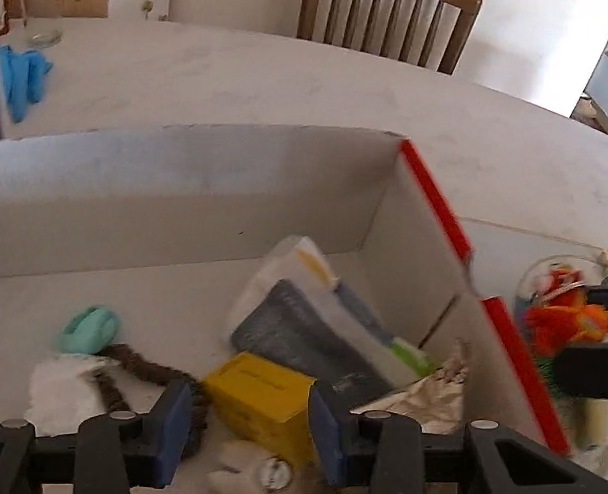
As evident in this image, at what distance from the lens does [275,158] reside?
284 millimetres

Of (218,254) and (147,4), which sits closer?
(218,254)

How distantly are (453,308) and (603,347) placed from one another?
119mm

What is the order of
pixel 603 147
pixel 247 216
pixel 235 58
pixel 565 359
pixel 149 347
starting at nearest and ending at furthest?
1. pixel 565 359
2. pixel 149 347
3. pixel 247 216
4. pixel 235 58
5. pixel 603 147

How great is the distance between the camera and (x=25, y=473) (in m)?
0.071

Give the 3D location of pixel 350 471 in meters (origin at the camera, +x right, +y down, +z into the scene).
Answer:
(0.011, 0.047, 0.096)

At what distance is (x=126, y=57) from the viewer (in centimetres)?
51.1

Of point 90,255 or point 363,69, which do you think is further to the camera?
point 363,69

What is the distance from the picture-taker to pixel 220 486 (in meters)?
0.224

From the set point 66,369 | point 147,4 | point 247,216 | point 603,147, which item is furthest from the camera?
point 147,4

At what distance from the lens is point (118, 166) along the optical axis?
257 millimetres

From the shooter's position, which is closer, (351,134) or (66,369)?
(66,369)

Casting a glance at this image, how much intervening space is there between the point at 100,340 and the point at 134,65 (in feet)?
1.194

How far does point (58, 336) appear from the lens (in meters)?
0.270

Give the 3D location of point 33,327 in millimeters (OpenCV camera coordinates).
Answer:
(-167, 49, 269)

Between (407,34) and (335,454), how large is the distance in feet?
4.159

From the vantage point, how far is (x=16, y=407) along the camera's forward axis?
0.765 feet

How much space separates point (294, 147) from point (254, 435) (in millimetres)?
161

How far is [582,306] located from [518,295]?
0.765 ft

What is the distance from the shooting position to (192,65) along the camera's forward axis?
51.9cm

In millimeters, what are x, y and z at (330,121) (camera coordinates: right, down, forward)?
(28, -128, 491)

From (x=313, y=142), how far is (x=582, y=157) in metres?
0.499

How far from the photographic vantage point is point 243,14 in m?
1.185
